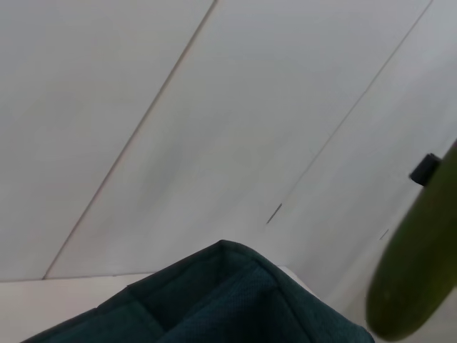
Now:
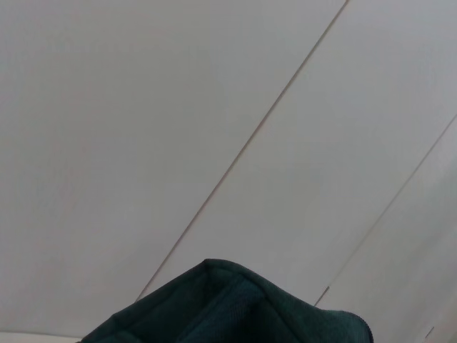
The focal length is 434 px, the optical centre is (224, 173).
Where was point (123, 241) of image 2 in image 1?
[38, 183]
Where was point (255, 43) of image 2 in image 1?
out of view
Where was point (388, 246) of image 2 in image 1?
[341, 161]
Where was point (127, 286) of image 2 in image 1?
[54, 228]
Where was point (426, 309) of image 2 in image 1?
[380, 214]
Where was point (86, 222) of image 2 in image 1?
out of view
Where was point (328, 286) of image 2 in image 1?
[279, 205]
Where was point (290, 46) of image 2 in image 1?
out of view
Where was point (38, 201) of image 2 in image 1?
out of view
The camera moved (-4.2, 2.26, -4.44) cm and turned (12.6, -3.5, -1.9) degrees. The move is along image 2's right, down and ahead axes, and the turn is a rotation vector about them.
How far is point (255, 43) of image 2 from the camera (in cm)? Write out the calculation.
Same point in image 1: out of view, so can't triangulate
Depth ~ 40.8 cm
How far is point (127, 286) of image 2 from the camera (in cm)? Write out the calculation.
Same point in image 1: (54, 228)
Lens distortion: small
Corrected for the turn = (54, 228) rotated by (-12.6, 3.5, 1.9) degrees = (73, 321)
Disparity in x = 73 - 127 = -54 px
Pixels from centre = 73 - 224 = -151 px
Depth = (focal length * move right - pixels from centre * move ahead) / disparity = (434 * (-4.2) - (-151) * (-4.44)) / (-54) = (-1822.8 - 670.44) / (-54) = -2493.24 / (-54) = 46.2 cm
